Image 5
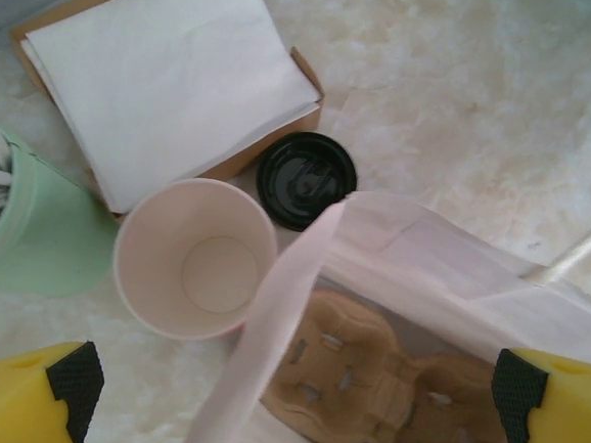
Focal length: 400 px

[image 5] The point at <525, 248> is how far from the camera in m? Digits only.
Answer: 0.390
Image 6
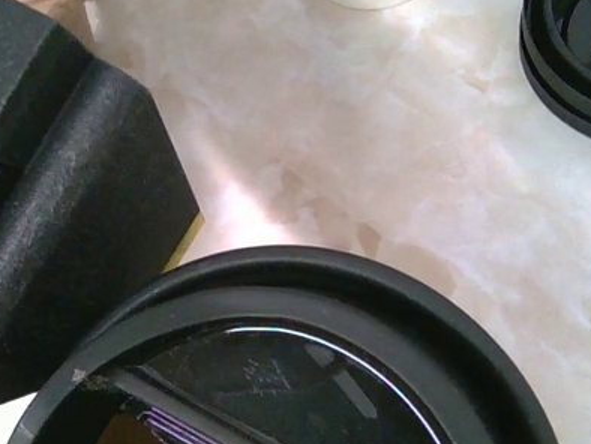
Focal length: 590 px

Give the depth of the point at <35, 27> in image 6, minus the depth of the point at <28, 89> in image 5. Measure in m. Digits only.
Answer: -0.324
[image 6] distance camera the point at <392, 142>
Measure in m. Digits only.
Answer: 0.219
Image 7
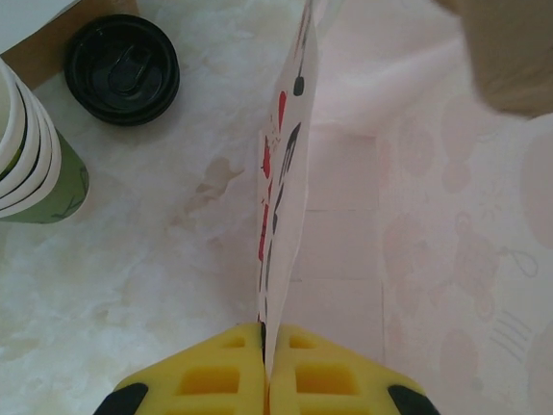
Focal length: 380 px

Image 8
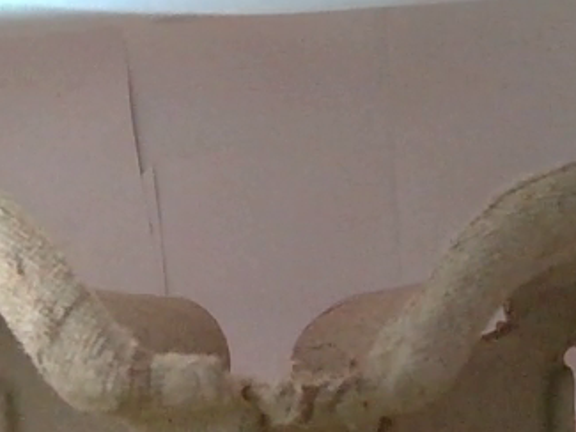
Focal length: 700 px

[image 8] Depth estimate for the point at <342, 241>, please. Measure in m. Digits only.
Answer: 0.180
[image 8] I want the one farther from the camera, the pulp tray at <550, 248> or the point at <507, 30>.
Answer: point at <507, 30>
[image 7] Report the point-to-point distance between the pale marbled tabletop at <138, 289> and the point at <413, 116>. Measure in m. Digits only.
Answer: 0.258
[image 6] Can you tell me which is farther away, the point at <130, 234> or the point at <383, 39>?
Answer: point at <383, 39>
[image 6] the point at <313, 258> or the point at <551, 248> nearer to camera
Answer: point at <313, 258>
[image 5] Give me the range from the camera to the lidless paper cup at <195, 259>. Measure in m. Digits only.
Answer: 0.320
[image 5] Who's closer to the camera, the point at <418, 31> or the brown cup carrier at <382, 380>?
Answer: brown cup carrier at <382, 380>
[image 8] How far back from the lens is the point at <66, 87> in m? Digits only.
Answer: 0.177
